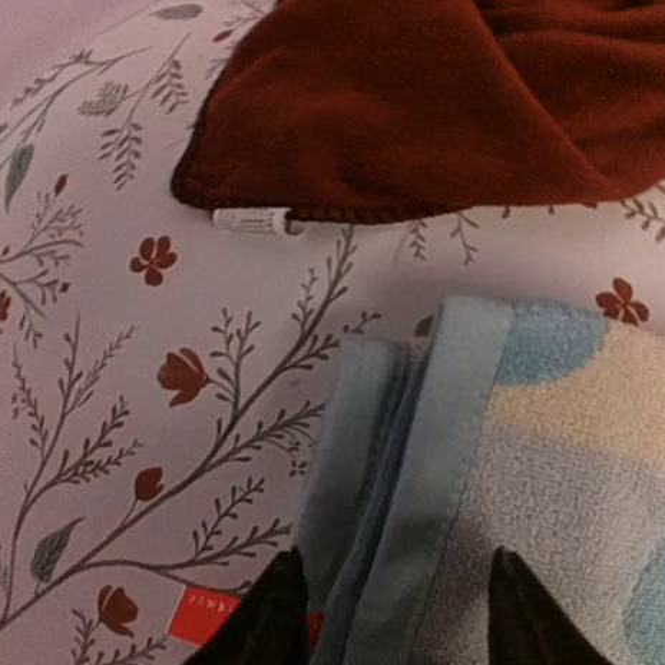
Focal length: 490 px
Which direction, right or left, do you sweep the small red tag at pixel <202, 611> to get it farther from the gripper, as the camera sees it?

left

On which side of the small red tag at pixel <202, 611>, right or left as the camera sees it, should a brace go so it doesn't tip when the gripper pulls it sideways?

right

